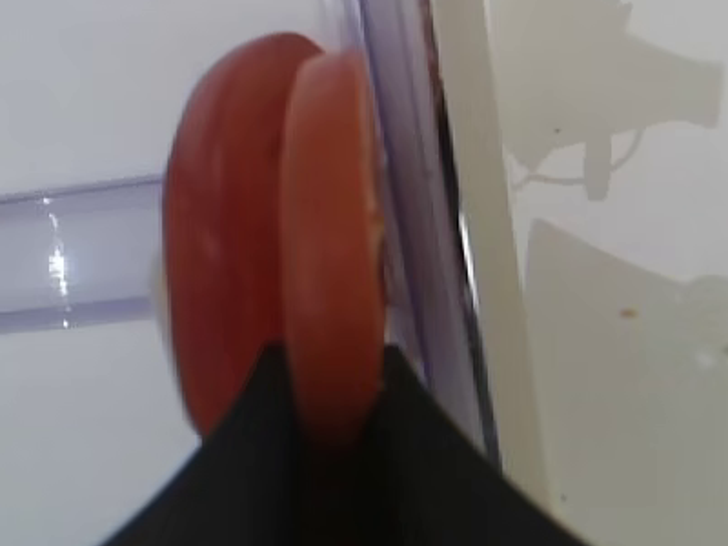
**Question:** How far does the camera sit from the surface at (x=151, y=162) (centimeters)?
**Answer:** 20.1 cm

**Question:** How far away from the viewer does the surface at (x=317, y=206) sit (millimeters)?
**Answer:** 97 mm

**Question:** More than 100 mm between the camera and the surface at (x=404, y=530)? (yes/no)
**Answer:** no

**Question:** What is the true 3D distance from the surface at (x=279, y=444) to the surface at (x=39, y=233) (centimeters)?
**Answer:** 14.4 cm

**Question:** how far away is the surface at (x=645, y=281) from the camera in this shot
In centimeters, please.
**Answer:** 19.5 cm

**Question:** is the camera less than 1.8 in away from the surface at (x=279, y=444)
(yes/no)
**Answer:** no

